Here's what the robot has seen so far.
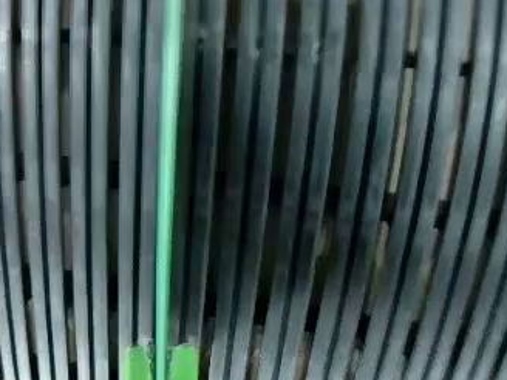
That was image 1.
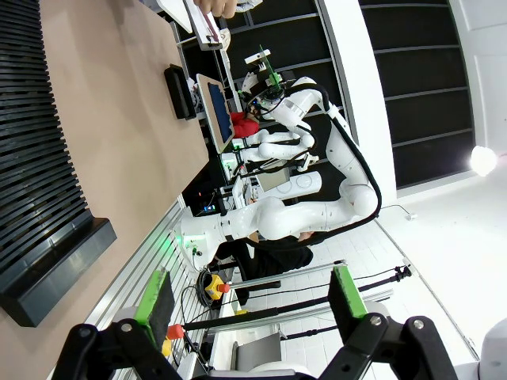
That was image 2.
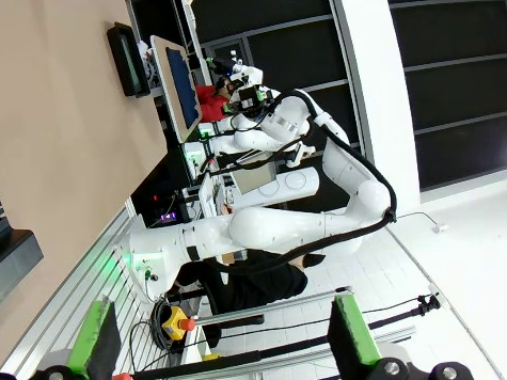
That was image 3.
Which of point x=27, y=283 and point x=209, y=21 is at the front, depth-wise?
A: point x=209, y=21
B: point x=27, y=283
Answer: B
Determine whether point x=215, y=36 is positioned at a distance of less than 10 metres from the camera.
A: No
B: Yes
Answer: B
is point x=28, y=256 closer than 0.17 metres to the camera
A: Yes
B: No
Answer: B
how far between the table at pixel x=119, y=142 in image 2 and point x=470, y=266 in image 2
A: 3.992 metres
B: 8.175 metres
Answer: A
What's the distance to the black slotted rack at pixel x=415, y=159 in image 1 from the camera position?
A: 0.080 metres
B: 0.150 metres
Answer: B
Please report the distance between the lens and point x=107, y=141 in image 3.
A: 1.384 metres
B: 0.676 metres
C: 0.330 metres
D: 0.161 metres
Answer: B
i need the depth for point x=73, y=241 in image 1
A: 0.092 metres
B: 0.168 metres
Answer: B
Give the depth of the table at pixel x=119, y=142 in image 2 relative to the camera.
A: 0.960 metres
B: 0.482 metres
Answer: B
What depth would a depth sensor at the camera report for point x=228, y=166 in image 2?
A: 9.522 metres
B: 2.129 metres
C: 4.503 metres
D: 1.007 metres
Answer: B
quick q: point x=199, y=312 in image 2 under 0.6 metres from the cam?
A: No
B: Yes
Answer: A
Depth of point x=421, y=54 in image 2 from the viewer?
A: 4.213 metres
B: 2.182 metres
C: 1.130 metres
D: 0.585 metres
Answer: A
